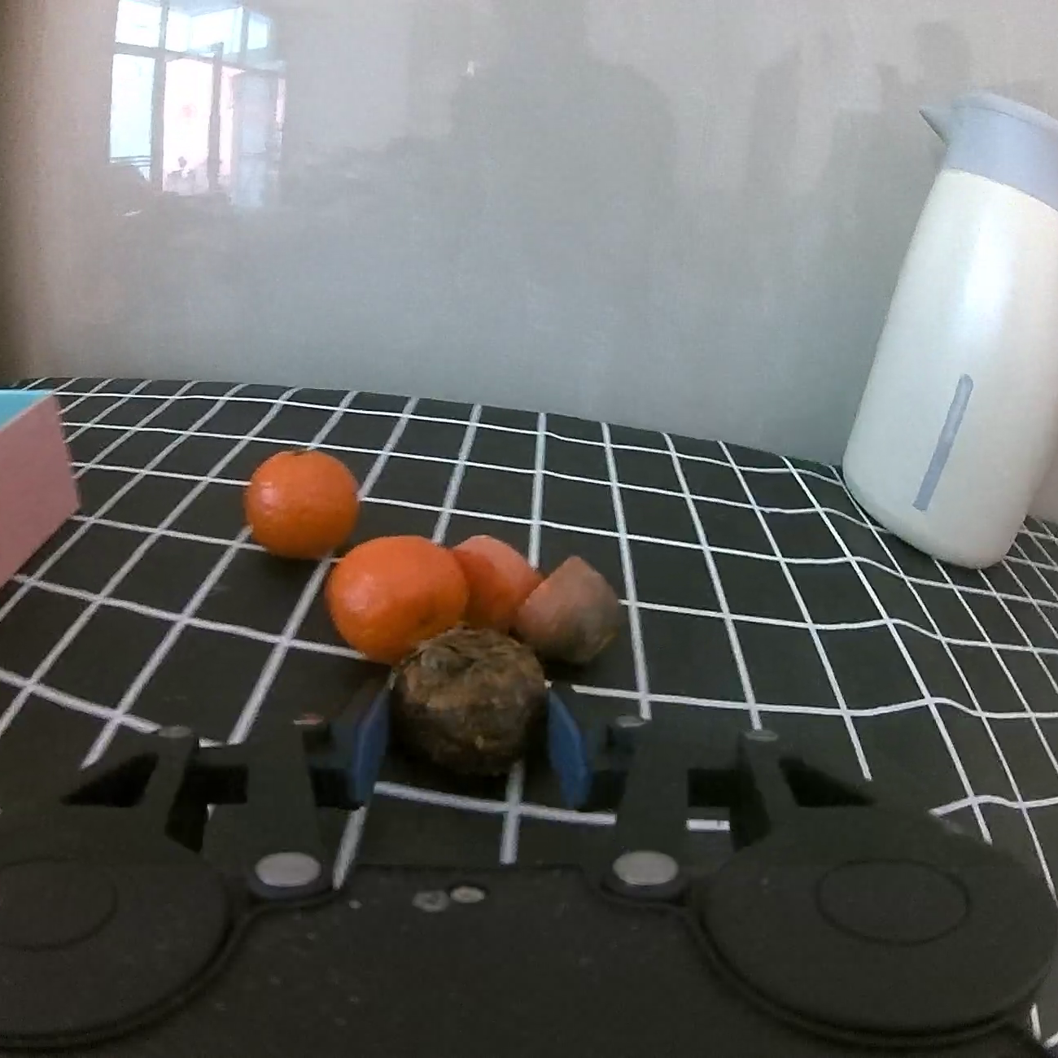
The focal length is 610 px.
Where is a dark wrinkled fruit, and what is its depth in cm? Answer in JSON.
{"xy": [467, 700], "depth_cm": 12.3}
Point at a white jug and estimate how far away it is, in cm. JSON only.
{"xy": [972, 358], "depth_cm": 21.0}
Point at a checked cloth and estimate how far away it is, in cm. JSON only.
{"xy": [726, 650], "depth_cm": 19.9}
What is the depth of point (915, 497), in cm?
25.7
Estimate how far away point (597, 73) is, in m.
0.26
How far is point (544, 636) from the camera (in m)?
0.17
